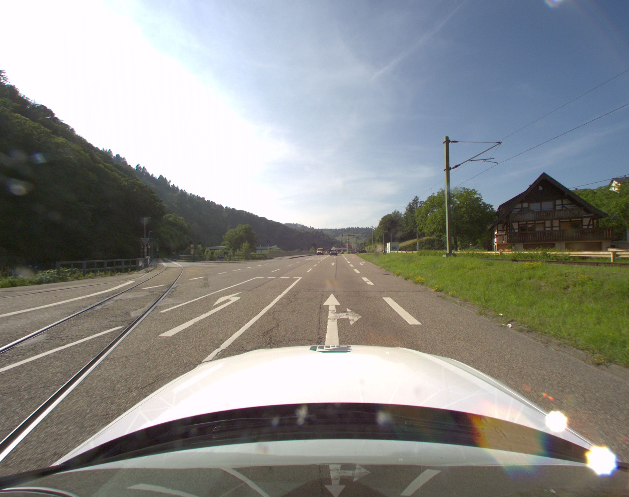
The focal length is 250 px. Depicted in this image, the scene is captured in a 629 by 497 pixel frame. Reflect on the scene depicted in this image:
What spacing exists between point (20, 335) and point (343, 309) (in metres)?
5.84

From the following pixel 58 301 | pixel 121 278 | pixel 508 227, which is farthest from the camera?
pixel 508 227

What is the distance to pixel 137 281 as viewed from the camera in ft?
41.5

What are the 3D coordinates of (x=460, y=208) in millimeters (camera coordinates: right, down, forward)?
(25205, -6781, 42368)

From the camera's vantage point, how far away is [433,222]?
1681 inches

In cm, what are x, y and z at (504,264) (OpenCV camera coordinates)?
(697, 59, 890)

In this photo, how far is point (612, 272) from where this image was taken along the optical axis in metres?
5.49

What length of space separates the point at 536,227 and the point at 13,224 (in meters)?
106

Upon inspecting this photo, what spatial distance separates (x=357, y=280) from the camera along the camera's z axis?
11.9 m

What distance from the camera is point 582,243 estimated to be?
82.4ft

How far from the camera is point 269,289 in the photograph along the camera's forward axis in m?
9.32

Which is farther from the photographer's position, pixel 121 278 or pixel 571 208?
pixel 571 208

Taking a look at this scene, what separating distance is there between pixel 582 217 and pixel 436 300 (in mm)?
34492

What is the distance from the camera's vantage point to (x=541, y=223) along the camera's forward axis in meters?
29.5

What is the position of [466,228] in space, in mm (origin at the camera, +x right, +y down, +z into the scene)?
(26736, -3482, 42945)

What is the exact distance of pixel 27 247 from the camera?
6215cm

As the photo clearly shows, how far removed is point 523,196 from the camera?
2928 cm

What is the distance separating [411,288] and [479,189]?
47209 millimetres

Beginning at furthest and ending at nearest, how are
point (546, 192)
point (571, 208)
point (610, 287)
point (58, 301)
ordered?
point (546, 192)
point (571, 208)
point (58, 301)
point (610, 287)

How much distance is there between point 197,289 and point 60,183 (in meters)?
84.0

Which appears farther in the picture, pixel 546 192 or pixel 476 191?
pixel 476 191

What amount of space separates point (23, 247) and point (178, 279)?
7629 cm
